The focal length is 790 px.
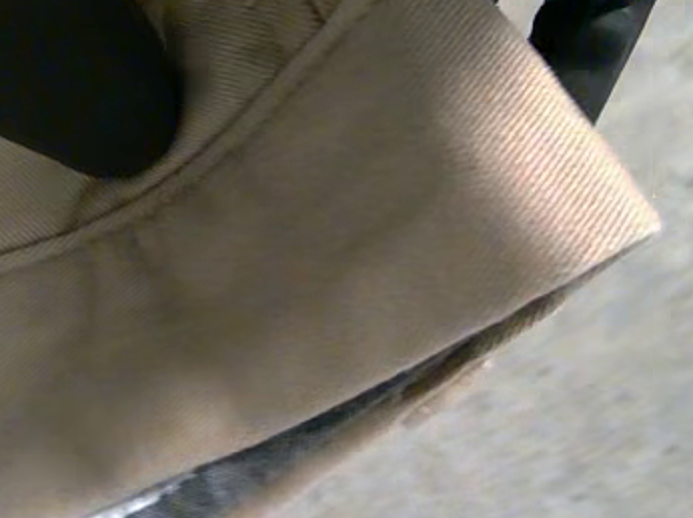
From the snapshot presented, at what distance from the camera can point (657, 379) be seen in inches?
24.47

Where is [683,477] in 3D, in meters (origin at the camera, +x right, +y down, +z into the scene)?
(0.245, 0.159, 0.611)

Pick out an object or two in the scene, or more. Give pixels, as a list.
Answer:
- waistband (289, 231)

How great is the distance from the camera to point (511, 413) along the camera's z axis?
639 millimetres

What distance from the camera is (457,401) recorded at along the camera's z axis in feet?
2.12

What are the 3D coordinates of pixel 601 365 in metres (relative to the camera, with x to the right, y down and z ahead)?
(0.193, 0.080, 0.630)

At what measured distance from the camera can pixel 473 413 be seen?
2.115ft

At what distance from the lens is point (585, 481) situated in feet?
2.05

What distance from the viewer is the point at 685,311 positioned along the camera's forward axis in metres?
0.62

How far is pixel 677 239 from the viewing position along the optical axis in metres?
0.63

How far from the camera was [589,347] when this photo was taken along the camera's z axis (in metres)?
0.63
